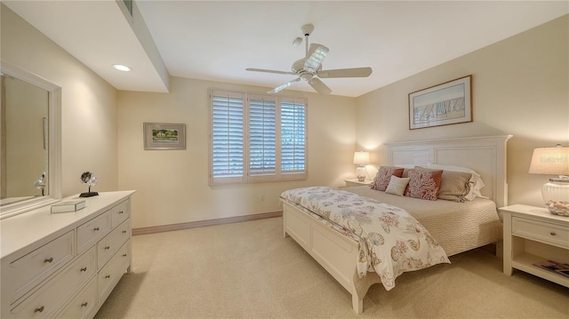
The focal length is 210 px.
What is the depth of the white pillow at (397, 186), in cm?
277.6
